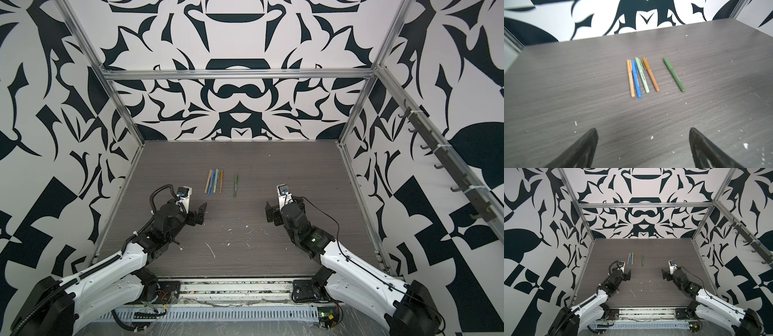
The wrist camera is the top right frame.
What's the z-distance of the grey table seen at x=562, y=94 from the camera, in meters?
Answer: 0.264 m
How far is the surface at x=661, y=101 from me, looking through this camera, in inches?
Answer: 9.9 in
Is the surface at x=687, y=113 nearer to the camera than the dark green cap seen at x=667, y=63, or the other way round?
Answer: the surface at x=687, y=113
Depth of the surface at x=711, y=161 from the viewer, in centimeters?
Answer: 6.5 cm
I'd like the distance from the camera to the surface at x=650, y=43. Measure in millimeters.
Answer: 419 mm
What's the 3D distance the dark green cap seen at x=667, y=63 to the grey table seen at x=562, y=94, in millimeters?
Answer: 335 mm
